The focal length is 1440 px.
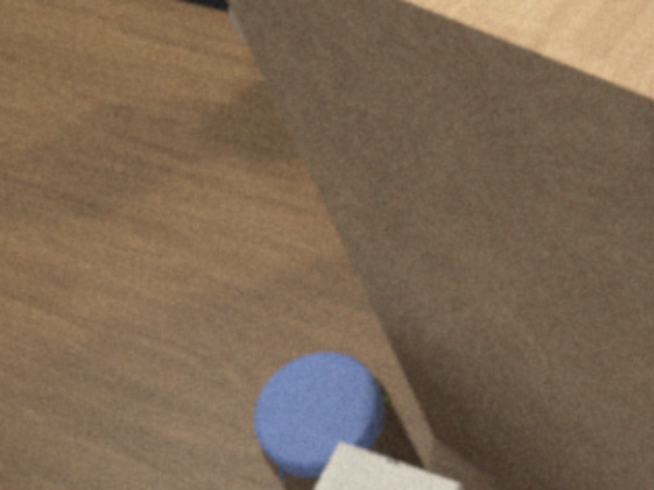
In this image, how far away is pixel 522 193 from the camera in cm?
57.6

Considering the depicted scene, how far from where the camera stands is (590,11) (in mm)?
490

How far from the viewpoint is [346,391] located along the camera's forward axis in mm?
793

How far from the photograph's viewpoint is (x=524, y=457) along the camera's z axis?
0.84 metres

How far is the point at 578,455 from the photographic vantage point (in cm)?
77.7

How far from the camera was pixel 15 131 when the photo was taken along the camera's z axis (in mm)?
1213
